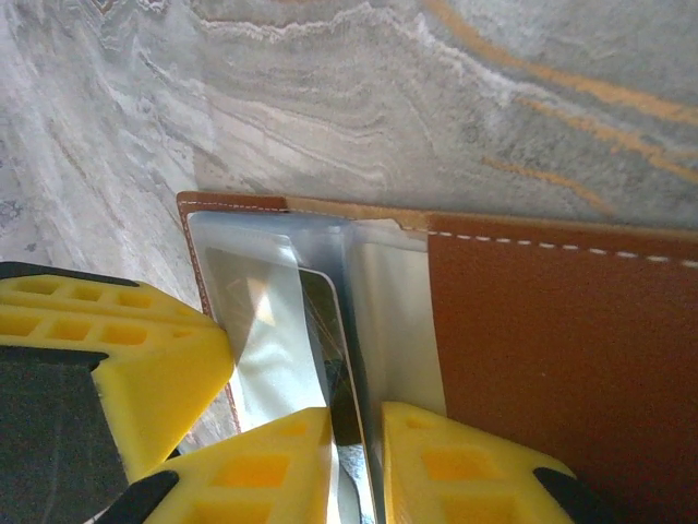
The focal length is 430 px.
- forward gap from the jaw tips along the gripper's axis to the dark credit card at (327, 349) (centimetres): 0.5
- the dark credit card at (327, 349) left-right offset from the gripper axis (centimetres): left by 0.6
